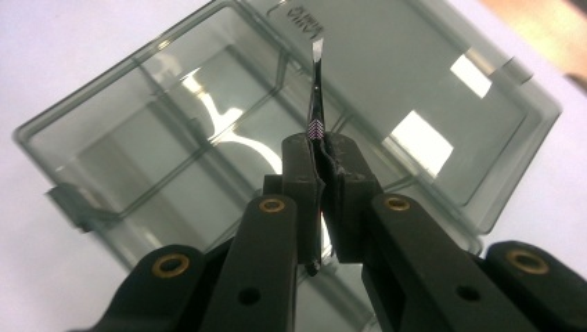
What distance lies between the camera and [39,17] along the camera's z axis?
195 millimetres

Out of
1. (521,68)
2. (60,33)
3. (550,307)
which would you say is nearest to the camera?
(550,307)

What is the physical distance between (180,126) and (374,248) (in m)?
0.15

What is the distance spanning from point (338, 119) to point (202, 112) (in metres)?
0.09

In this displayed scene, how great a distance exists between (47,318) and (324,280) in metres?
0.15

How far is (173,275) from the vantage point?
5.7 centimetres

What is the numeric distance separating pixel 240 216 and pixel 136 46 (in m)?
0.13

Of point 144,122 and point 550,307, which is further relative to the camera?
point 144,122

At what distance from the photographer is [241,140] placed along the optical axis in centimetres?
19.1

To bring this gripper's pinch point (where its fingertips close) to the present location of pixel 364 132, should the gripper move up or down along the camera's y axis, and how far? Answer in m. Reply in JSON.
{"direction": "up", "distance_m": 0.026}

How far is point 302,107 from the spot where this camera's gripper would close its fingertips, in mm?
97

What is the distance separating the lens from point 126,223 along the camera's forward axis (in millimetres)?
170

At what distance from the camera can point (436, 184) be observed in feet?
0.65

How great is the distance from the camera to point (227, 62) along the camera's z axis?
7.96 inches

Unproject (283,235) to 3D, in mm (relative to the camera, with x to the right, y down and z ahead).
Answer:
(-2, 15, 64)

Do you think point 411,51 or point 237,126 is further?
point 411,51

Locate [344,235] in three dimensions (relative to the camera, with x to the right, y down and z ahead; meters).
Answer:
(0.014, 0.019, 0.083)

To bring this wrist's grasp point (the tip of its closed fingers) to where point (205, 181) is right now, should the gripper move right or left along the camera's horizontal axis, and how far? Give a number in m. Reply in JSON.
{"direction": "left", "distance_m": 0.061}

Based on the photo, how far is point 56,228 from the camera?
16.5 cm

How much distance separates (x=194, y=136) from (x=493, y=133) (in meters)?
0.20

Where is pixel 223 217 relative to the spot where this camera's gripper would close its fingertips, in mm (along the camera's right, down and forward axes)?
(-50, 24, 65)

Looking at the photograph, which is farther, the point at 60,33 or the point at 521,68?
the point at 521,68

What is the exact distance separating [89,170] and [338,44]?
0.18 m

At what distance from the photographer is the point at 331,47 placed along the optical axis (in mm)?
214

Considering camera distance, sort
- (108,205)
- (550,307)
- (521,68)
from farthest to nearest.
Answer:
(521,68), (108,205), (550,307)

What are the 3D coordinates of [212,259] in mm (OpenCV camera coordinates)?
(-17, 20, 65)

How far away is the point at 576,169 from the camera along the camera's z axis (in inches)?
8.53
